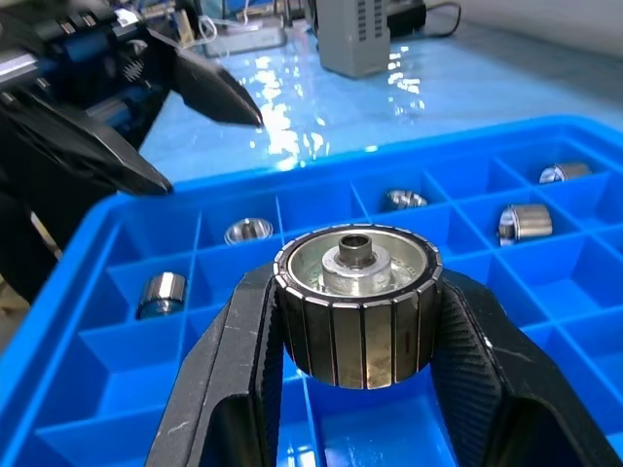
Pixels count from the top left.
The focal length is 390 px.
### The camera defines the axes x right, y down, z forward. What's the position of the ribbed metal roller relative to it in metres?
0.011, 0.011, 0.077

